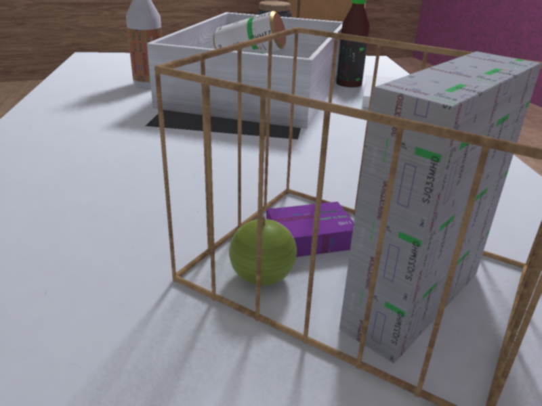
### Find the real distance, not the image one, between the can located at 251,32 and the box located at 429,192. In inches, please. Tell me briefly.
~24.7 inches

### Depth estimate for the box located at 429,192, please. In inches, please. Tell me briefly.
Somewhere near 12.4 inches.

### What's the distance from my viewpoint to the spot at 300,158 (inches)? Tell me briefly.
Looks like 29.1 inches.

### Estimate how far from the lens the can located at 251,32 is. In inches, please. Tell me briefly.
Looks like 33.5 inches.

